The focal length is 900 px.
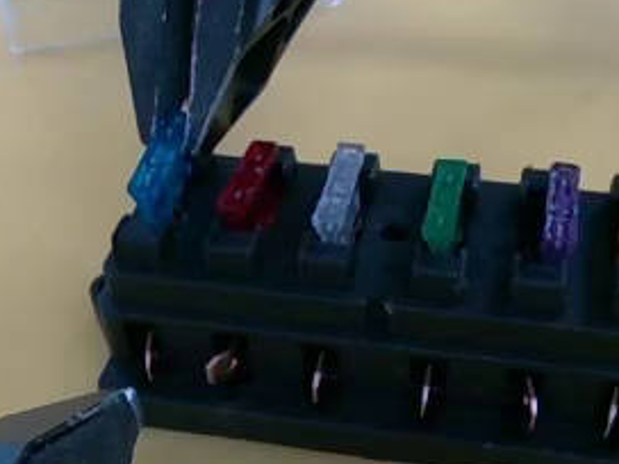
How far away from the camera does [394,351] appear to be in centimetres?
14.0

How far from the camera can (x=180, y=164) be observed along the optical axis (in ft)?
0.491

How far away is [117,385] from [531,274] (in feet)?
0.239

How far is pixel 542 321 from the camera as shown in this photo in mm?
134

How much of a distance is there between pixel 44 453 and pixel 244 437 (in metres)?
0.081

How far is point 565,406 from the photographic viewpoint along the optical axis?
0.461ft

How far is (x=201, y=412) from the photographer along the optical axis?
0.151 metres

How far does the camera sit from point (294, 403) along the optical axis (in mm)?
149

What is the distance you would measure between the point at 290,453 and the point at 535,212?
0.059 metres

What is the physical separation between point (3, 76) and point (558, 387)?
0.173m

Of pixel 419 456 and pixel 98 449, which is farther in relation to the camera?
pixel 419 456

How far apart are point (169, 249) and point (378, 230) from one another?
0.034 metres

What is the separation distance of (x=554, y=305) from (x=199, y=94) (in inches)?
2.56

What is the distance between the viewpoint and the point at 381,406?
0.484 feet

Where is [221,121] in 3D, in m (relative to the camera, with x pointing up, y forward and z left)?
(0.018, 0.151, 0.014)

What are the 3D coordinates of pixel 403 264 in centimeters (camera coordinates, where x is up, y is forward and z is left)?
(-0.5, 14.4, -1.5)

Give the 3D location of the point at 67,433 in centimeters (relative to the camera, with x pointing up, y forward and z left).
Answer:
(-1.9, 8.2, 2.2)

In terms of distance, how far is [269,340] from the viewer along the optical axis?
14.4 centimetres

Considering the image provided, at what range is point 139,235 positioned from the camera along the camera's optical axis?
0.144 m
